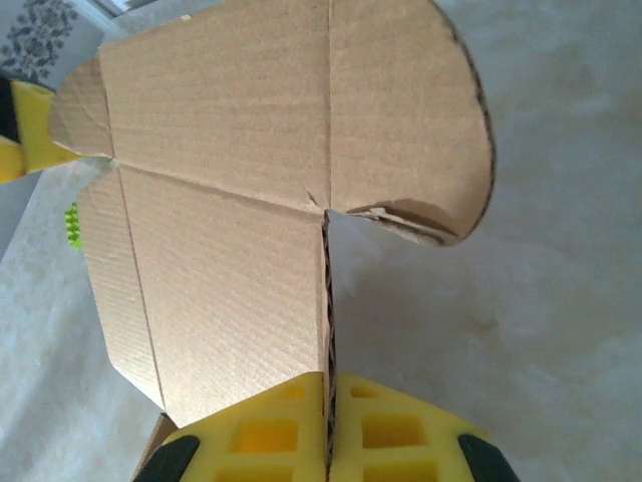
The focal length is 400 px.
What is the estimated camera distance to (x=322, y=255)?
0.094 m

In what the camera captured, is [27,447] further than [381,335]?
Yes

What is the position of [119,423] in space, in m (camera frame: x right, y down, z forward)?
(-0.175, 0.154, 0.339)

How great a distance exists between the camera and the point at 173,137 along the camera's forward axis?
0.137 metres

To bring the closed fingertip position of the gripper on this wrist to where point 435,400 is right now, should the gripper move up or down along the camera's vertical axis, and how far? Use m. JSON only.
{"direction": "down", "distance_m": 0.046}

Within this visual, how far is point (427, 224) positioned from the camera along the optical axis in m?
0.074

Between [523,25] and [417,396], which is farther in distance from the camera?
[523,25]

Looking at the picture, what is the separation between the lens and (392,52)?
0.071 meters

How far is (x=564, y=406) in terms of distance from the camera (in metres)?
0.175

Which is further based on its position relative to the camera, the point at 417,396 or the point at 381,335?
the point at 381,335

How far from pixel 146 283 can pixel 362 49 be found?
15.6 centimetres

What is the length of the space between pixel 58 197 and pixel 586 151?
0.639 meters

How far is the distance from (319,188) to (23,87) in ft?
0.832

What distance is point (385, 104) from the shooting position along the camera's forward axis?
74 millimetres

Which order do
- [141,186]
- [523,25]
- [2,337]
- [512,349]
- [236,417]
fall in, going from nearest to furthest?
[236,417], [141,186], [512,349], [523,25], [2,337]

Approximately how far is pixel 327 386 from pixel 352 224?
19.5 centimetres

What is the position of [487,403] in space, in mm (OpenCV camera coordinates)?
(81, 77, 192)

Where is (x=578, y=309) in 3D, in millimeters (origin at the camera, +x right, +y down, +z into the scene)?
(121, 30, 184)

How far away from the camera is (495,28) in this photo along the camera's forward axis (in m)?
0.255

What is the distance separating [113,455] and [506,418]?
0.316 meters

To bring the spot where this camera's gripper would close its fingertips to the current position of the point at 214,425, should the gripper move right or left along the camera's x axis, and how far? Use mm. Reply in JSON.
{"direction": "left", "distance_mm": 19}

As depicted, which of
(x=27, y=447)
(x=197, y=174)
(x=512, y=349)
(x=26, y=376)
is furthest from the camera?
(x=26, y=376)

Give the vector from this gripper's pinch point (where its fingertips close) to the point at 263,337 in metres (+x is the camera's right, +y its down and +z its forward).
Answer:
(-0.019, -0.006, 0.031)

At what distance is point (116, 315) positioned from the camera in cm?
22.7

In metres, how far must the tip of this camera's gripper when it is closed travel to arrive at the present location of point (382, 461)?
0.036

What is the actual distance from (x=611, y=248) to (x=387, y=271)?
0.114 metres

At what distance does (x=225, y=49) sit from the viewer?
103 millimetres
